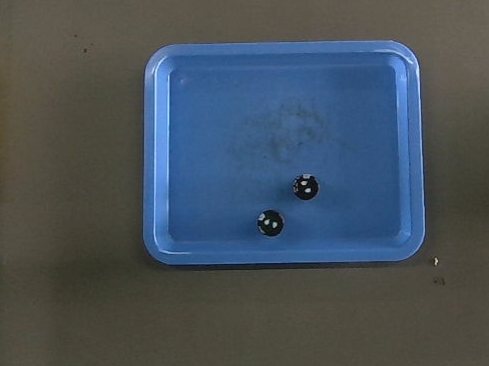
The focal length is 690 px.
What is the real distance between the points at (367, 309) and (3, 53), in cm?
55.2
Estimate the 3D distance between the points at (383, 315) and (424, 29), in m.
0.358
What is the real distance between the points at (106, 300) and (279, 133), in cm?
29.2
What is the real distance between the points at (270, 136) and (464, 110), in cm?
24.4
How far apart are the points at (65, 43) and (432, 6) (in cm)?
46.8
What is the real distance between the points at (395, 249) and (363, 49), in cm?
24.4
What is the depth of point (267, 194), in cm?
84.3
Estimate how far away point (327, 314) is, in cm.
83.1
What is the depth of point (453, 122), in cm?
85.2
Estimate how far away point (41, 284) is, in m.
0.831
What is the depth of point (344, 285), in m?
0.837
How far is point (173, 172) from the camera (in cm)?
83.4
